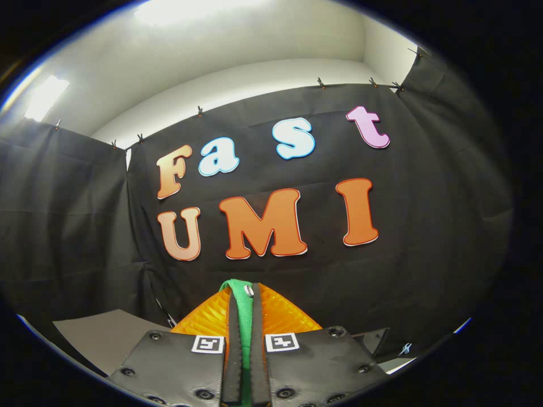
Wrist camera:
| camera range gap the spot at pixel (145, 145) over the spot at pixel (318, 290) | 347 mm |
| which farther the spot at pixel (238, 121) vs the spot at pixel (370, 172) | the spot at pixel (238, 121) |
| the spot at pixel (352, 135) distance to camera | 799 mm |
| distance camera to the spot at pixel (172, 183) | 923 mm |
